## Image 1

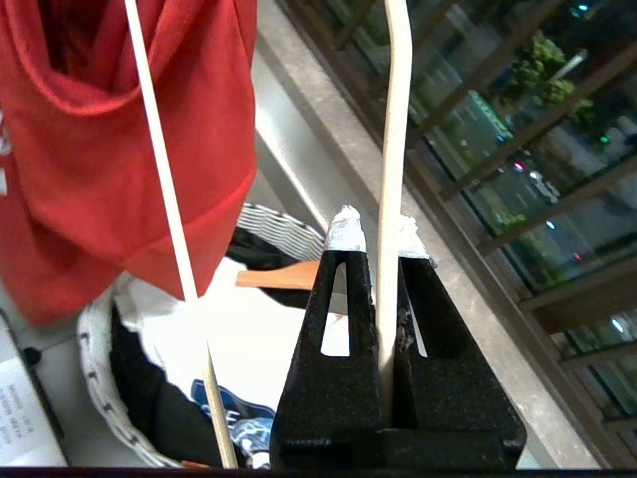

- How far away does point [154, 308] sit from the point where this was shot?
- ~0.509 m.
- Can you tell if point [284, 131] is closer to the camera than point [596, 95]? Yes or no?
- No.
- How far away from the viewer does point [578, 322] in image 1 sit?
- ~0.740 m.
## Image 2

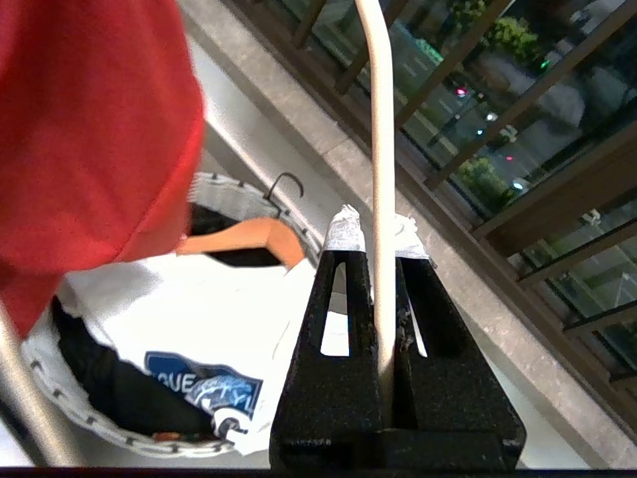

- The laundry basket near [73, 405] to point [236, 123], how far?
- ~0.651 m.
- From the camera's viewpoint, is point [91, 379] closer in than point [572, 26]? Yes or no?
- Yes.
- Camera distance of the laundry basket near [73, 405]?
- ~0.432 m.
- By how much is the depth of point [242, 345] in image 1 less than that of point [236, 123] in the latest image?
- 0.434 m.
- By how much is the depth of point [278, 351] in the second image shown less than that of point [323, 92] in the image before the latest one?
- 0.469 m.
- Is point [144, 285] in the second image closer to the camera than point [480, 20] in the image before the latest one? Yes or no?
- Yes.
